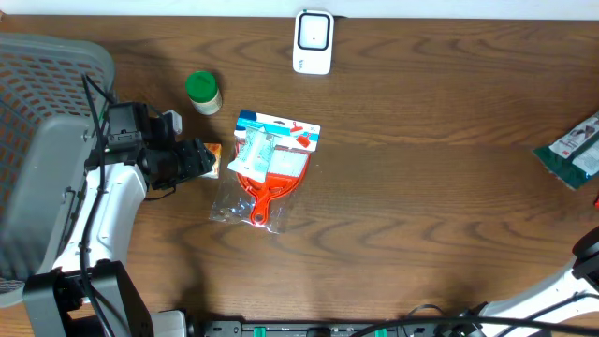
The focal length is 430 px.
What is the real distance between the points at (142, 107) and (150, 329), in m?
0.349
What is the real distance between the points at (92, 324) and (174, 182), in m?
0.346
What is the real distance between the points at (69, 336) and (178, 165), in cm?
35.3
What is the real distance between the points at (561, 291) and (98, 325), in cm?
57.2
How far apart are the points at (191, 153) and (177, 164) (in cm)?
3.1
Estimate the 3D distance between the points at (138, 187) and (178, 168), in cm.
17.1
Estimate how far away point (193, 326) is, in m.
0.705
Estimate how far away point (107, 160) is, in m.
0.578
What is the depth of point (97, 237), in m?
0.466
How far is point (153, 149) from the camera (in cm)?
71.9
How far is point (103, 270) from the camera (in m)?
0.425
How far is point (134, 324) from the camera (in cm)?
44.2
